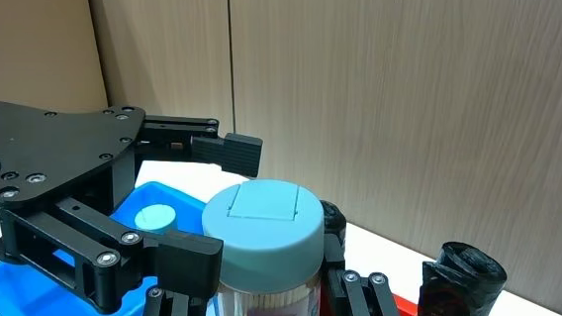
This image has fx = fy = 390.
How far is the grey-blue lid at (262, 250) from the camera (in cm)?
14.5
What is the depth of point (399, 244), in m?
0.552
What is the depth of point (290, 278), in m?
0.130
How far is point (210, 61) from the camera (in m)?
0.681
